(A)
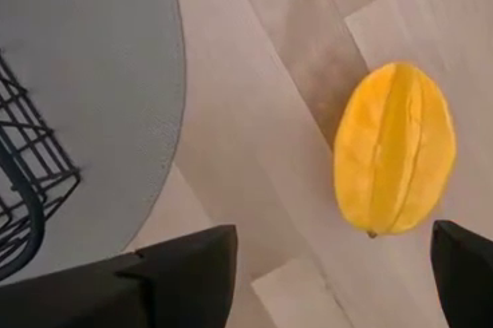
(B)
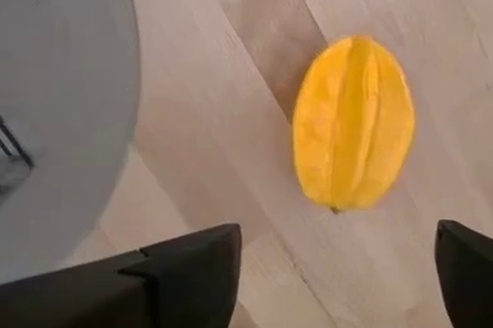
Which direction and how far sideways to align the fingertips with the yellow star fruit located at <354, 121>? right by 2.6 centimetres
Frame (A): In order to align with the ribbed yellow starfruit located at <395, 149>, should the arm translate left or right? right
